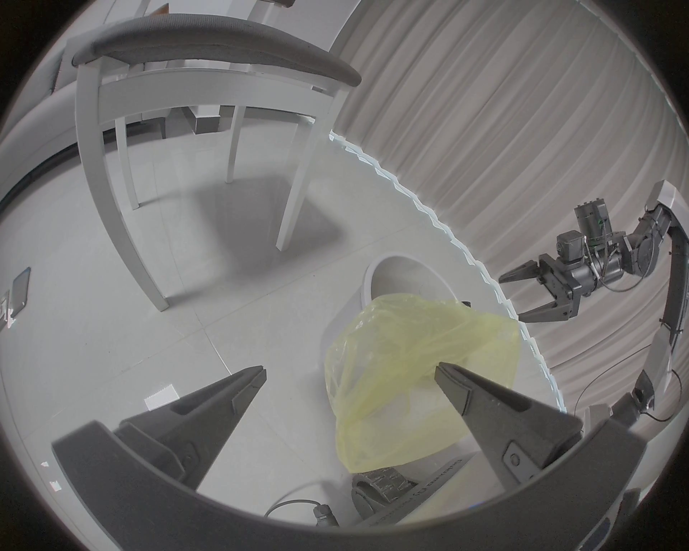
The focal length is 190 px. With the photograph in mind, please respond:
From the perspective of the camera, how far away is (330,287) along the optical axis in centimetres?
51.2

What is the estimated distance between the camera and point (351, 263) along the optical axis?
0.605 meters

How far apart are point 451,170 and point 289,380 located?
146.1 cm

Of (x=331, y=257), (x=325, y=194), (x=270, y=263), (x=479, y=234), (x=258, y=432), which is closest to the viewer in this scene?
(x=258, y=432)

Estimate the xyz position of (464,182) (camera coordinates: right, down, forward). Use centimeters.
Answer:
(81.9, -64.7, 106.0)

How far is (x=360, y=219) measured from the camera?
2.589 ft

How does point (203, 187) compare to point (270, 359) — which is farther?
point (203, 187)

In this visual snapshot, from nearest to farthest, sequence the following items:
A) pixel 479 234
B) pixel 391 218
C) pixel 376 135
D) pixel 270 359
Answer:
1. pixel 270 359
2. pixel 391 218
3. pixel 479 234
4. pixel 376 135

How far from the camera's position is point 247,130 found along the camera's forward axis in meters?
0.891

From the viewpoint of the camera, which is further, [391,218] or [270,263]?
[391,218]

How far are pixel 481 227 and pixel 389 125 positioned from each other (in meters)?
1.052

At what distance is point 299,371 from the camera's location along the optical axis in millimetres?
352

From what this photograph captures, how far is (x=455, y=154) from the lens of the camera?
1025 mm

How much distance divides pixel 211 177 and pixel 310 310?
0.619 meters

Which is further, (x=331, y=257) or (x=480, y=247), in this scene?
(x=480, y=247)

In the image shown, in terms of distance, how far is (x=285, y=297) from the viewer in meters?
0.434

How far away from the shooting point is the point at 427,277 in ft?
1.146

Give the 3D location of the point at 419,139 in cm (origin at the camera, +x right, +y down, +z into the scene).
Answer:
(55.7, -102.9, 115.0)

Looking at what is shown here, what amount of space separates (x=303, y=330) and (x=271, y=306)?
0.092 meters

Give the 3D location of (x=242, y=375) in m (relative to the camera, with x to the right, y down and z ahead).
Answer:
(-0.050, 0.049, 0.077)

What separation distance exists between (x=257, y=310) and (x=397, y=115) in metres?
1.645

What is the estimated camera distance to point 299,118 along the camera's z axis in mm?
1521

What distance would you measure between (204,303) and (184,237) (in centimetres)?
20.6
